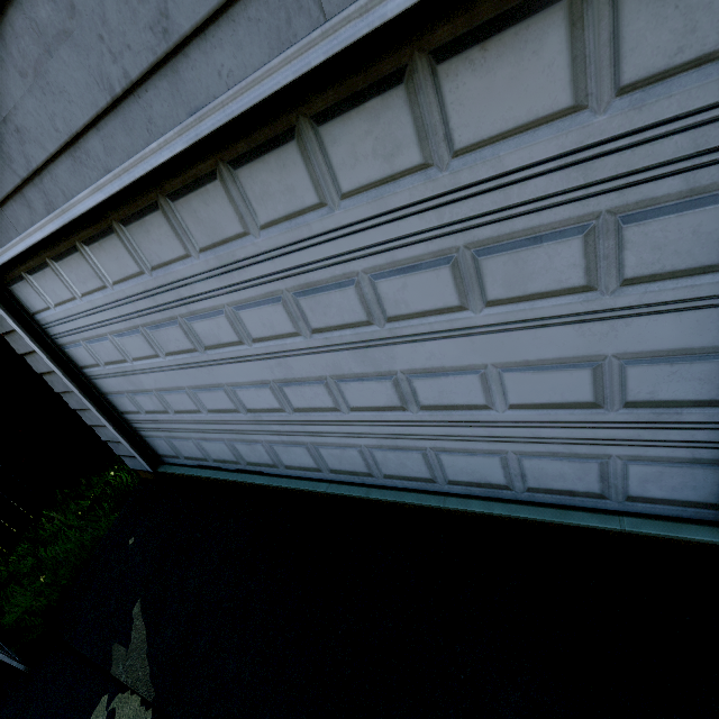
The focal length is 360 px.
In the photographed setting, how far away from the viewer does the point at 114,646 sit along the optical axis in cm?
304

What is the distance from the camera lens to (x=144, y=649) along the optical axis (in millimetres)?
2869

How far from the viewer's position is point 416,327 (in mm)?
1838

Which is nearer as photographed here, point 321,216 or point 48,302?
point 321,216

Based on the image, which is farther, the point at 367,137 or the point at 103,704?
the point at 103,704

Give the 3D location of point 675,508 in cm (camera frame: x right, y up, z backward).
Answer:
(166, -78, -189)

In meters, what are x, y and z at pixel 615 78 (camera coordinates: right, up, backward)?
(0.75, 0.83, -1.06)

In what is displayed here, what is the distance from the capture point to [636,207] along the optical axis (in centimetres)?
122

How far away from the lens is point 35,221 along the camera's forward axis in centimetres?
230

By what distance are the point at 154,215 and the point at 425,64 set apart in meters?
1.65

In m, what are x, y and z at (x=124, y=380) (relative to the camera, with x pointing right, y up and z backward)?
(-2.25, -0.20, -3.44)

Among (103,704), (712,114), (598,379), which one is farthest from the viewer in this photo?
(103,704)

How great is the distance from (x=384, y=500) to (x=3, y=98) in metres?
3.25

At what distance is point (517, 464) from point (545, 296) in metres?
1.10

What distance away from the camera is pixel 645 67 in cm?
103

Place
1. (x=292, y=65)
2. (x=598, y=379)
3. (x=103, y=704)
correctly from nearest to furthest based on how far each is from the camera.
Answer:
(x=292, y=65) < (x=598, y=379) < (x=103, y=704)

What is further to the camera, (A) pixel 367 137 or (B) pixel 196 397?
(B) pixel 196 397

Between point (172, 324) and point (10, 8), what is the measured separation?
1652 millimetres

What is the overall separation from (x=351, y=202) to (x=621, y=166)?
3.23ft

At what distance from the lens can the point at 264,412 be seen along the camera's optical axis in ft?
9.34

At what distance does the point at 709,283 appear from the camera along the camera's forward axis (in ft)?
4.16

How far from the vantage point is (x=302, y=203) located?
167cm

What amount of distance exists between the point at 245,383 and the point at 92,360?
1859 mm
